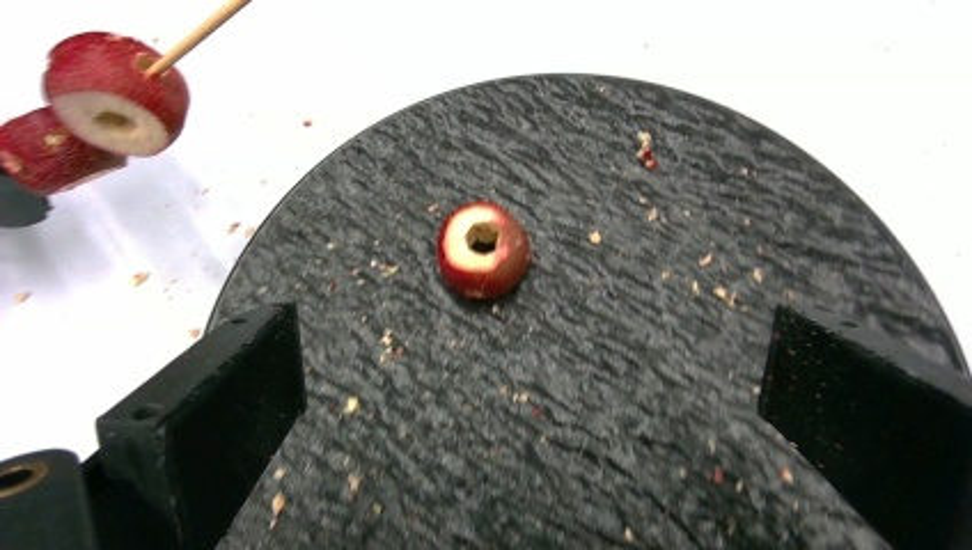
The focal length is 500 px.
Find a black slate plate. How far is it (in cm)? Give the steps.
Position in the image: (555, 429)
Edges: (214, 311), (941, 311)
Apparent size = 941 − 214 = 727 px
Actual size ≈ 20.8 cm
Depth = focal length × actual size ÷ apparent size = 500 × 20.8 ÷ 727 = 14.3 cm
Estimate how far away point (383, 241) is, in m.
0.17
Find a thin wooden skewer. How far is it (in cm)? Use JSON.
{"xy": [159, 67], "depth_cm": 12.3}
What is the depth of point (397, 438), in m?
0.15
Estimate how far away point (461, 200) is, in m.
0.17
